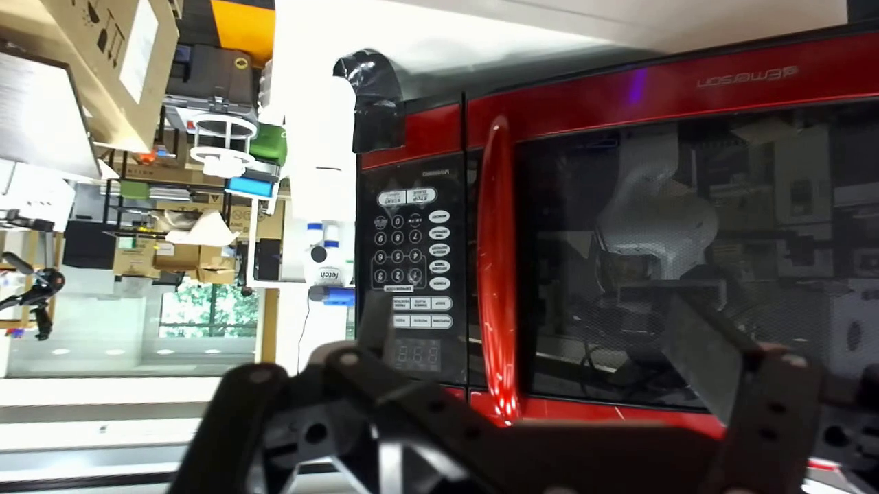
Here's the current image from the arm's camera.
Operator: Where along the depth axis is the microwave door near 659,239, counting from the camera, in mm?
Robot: Somewhere near 332 mm.
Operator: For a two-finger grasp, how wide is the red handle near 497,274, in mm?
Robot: Around 26 mm, I'd say.
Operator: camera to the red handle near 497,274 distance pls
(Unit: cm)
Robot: That's 33.7 cm.
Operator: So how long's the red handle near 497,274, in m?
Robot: 0.208 m end to end.
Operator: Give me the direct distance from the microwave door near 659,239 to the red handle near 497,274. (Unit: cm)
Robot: They're about 10.9 cm apart.
